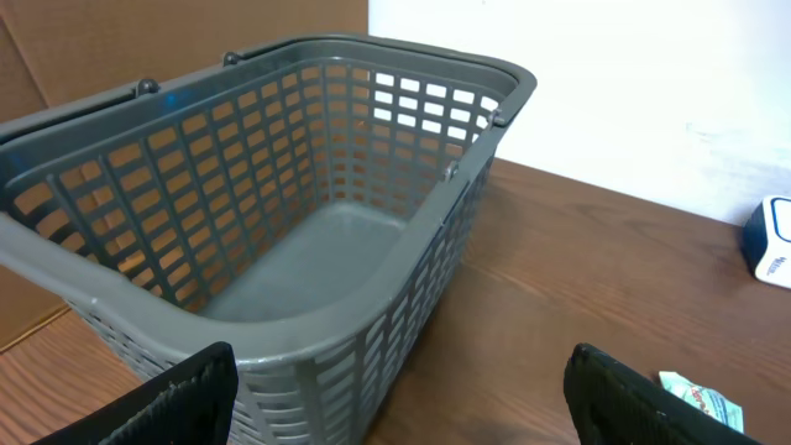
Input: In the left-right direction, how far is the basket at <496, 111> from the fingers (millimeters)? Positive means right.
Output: +80
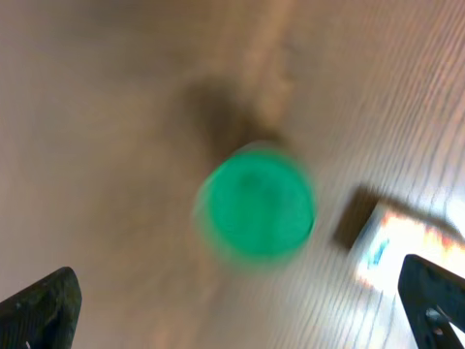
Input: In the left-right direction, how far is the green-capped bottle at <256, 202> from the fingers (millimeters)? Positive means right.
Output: +12
